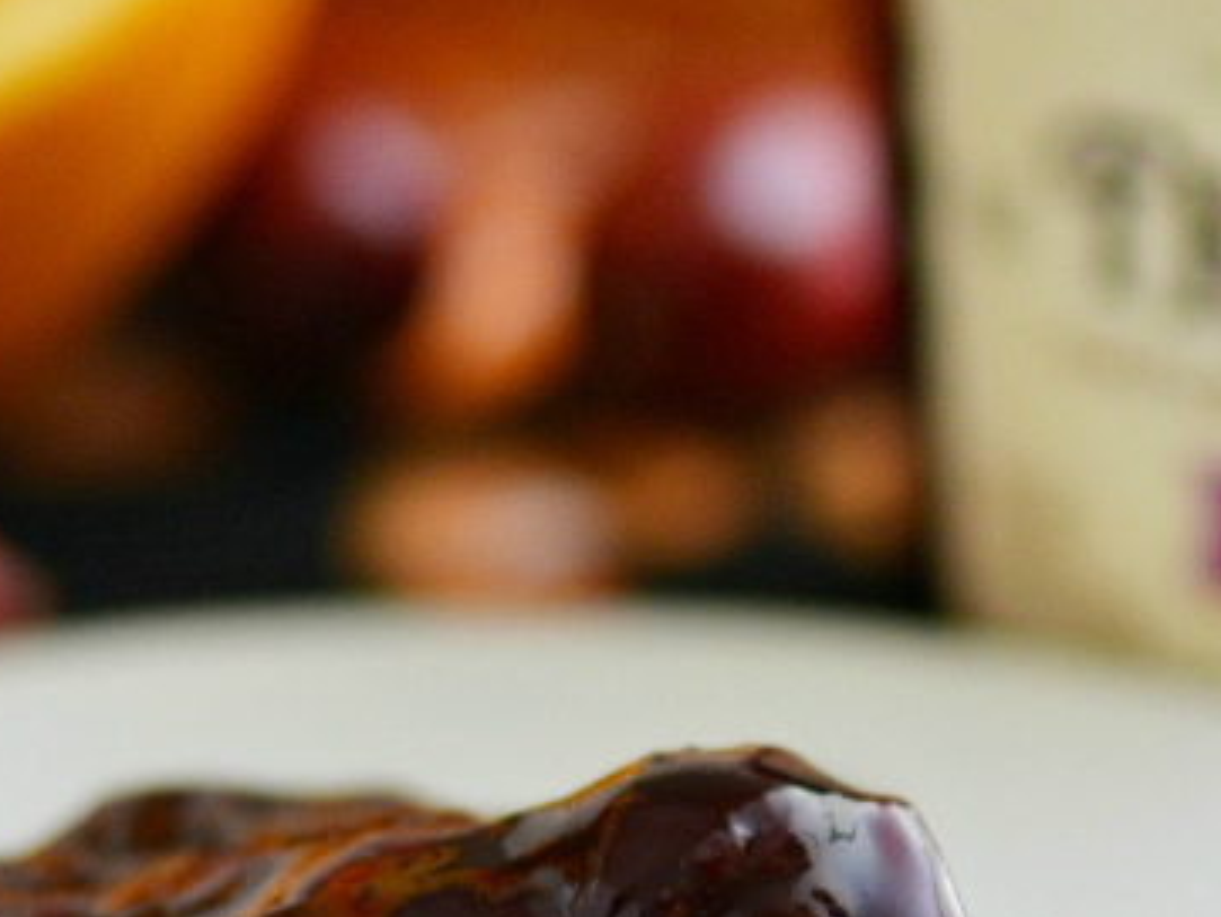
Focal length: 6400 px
camera to the fresh cranberry at (749, 248) distance pls
[mm]
Answer:
about 359 mm
What's the fresh cranberry at (749, 248)'s width in mm?
Answer:
about 17 mm
